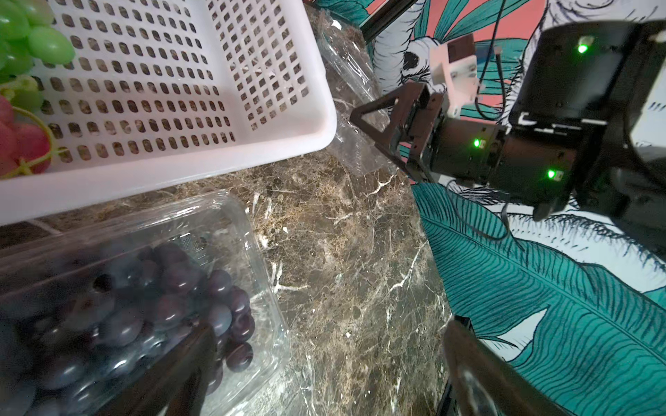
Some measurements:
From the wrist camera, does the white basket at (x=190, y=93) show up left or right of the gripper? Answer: left
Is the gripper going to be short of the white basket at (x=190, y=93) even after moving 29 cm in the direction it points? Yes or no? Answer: no
